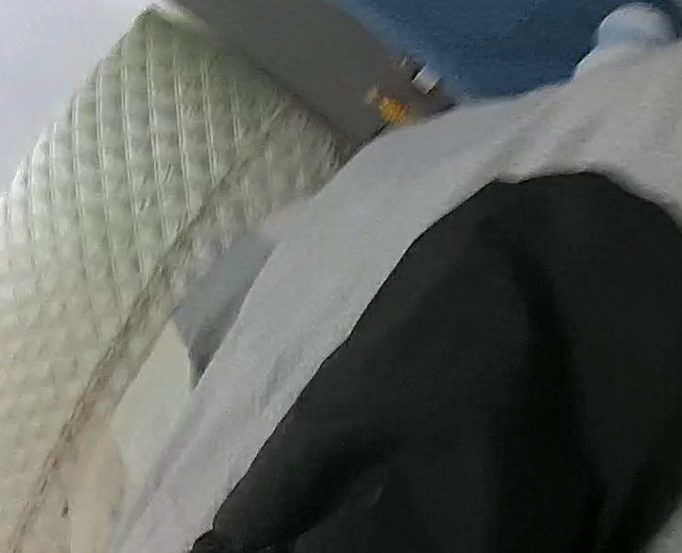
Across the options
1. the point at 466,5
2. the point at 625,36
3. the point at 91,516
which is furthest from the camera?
the point at 91,516

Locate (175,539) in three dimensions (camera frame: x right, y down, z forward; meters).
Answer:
(-0.115, 0.170, 0.339)

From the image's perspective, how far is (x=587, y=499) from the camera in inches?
3.98

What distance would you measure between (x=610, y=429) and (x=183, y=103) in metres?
0.950

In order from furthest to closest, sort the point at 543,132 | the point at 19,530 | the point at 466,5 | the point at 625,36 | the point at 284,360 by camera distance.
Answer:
the point at 19,530 > the point at 466,5 > the point at 625,36 > the point at 284,360 > the point at 543,132

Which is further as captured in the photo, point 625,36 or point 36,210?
point 36,210

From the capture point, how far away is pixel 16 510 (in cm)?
88.9

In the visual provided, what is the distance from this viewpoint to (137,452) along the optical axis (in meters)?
0.650

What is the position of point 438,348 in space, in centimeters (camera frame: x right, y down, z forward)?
(2.2, 1.6, 12.4)

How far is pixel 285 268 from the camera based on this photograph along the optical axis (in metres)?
0.529

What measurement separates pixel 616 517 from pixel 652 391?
28 mm

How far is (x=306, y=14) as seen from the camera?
3.250 ft

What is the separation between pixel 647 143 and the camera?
0.205 m

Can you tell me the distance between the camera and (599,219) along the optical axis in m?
0.137

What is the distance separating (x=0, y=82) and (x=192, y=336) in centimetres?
74.8

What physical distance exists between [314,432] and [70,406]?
928 mm

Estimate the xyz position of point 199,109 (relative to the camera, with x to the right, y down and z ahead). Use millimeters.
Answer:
(-244, -296, 935)

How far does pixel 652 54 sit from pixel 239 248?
56.7 centimetres

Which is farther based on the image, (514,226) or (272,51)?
(272,51)

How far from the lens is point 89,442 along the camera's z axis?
86.7cm

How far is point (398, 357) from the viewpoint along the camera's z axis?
5.07 inches

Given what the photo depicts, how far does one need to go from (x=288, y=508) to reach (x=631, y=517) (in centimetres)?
7.6
